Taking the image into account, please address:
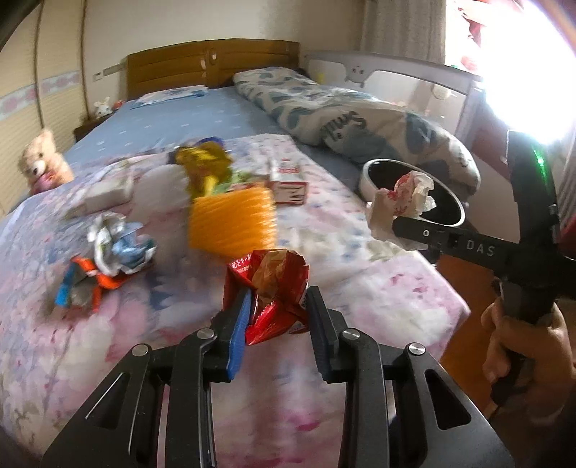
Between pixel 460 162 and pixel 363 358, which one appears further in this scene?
pixel 460 162

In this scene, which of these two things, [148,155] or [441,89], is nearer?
[148,155]

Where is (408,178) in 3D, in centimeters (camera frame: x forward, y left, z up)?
(15.0, -10.4, 4.6)

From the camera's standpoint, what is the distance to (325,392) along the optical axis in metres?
0.12

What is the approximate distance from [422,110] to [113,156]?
1339 mm

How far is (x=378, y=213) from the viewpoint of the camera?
173 mm

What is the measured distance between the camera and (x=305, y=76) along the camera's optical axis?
1753mm

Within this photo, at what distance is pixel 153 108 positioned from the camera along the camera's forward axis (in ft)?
3.96

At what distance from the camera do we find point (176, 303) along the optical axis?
0.562 feet

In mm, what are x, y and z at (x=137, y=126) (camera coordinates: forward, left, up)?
(882, 731, 572)

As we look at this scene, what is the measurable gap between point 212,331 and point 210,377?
18 mm

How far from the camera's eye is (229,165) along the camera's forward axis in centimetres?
22.8

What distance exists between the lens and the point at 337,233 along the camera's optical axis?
0.24 m

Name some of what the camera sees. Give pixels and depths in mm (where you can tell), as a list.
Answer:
- orange foam net (230,223)
- bin (446,212): 332 mm
- red snack wrapper (268,287): 110 mm
- flowered bedspread (377,287): 193 mm

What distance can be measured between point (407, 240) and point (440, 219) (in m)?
0.28

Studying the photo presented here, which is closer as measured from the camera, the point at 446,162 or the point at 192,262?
the point at 192,262

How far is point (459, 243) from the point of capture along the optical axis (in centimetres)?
10.1

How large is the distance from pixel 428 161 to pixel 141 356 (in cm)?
68.5
